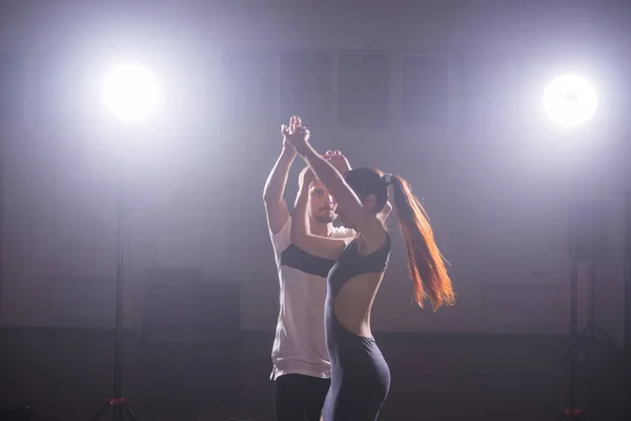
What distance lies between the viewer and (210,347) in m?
6.43

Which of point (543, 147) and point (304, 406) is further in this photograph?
point (543, 147)

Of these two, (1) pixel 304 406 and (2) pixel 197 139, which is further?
(2) pixel 197 139

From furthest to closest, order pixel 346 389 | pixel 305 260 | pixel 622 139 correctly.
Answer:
pixel 622 139 > pixel 305 260 > pixel 346 389

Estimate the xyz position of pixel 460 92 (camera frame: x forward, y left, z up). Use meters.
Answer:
(7.11, -1.60, 1.31)

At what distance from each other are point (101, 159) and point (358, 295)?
5764mm

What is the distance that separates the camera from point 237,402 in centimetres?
450

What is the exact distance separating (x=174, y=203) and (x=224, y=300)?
4.10ft

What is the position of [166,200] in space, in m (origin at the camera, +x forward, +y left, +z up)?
(7.20, 1.66, 0.11)

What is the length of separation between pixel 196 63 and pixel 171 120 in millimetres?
679

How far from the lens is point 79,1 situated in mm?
7137

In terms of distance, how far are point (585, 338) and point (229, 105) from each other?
4445mm

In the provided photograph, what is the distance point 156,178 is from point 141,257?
2.93 ft

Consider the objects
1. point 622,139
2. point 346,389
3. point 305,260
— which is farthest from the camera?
point 622,139

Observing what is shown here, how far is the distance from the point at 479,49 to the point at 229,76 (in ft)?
9.05

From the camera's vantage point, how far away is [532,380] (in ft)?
17.1

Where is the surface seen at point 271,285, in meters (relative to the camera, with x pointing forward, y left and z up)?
(7.12, 0.48, -0.83)

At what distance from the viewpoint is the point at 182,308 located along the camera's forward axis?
657 centimetres

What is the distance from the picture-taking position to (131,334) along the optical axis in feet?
23.0

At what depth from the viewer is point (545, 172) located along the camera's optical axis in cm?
705

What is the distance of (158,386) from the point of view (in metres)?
4.98

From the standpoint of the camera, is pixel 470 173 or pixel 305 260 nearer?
pixel 305 260

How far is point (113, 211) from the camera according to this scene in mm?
7219
